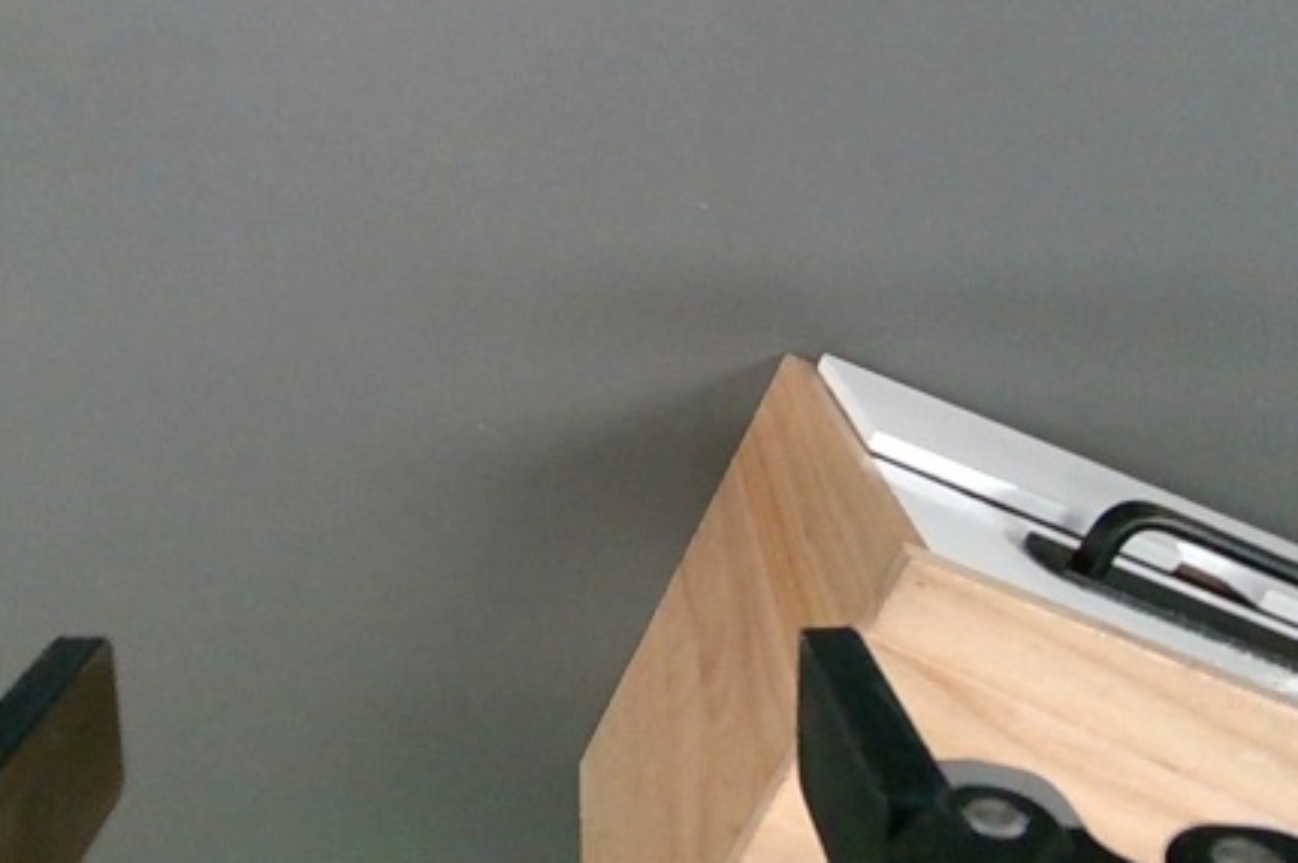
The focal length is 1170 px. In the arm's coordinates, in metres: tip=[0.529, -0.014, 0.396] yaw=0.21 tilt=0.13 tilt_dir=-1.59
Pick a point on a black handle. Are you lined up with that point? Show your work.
Black handle: at (1100, 568)
Where the gripper would land: (537, 217)
Error right in the picture ≈ 0.207 m
Error up in the picture ≈ -0.104 m
Picture right, in the arm's axes = (cos(yaw), sin(yaw)) = (cos(0.21), sin(0.21)) = (0.978, 0.208)
Picture up, in the arm's axes = (-sin(yaw), cos(yaw)) = (-0.208, 0.978)
Move = error right × picture right + error up × picture up = 0.207 × (0.978, 0.208) + (-0.104) × (-0.208, 0.978) = (0.224, -0.059) m
Target = tip + move = (0.529, -0.014) + (0.224, -0.059) = (0.753, -0.073) m
Length of the move = √(0.224² + (-0.059)²) = 0.232 m
Lined up (within 0.02 m)? 0.232 ≥ 0.02, so no
